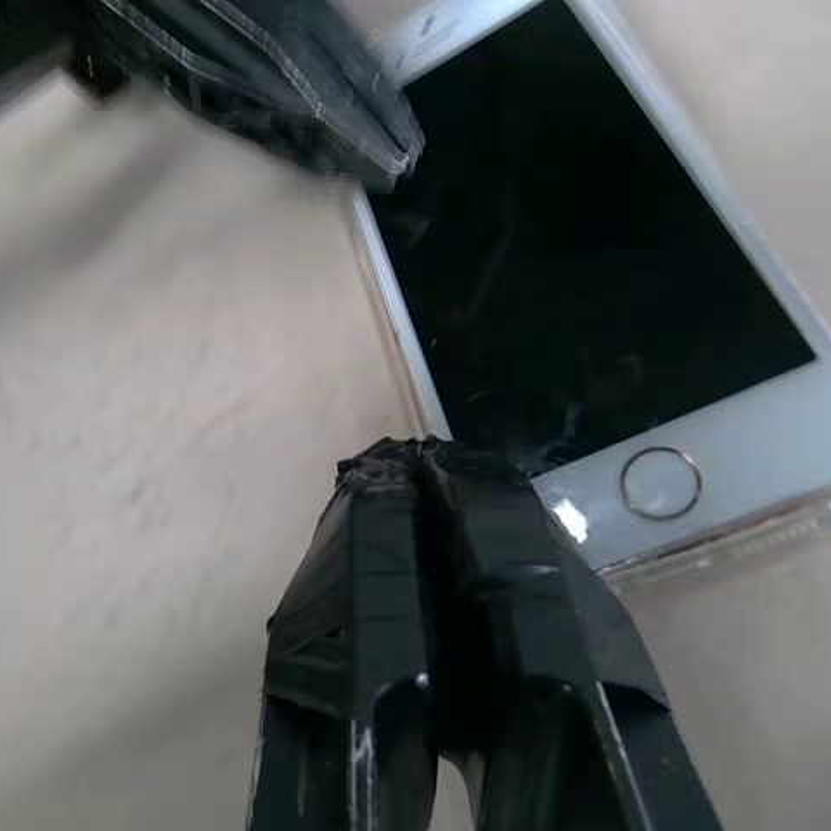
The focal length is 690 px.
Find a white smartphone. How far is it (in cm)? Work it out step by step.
Location: (601, 328)
Endpoints: (415, 395), (724, 187)
Span in pixels = sqrt((724 - 415)**2 + (395 - 187)**2) = 372 px
True span ~ 5.6 cm
Distance from the camera = focal length * true span / span in pixels = 690 * 5.6 / 372 = 10.4 cm
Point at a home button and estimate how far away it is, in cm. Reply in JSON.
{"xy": [658, 483], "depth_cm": 9.1}
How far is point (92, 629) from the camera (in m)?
0.112
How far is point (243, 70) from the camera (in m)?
0.105
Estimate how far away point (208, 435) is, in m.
0.120
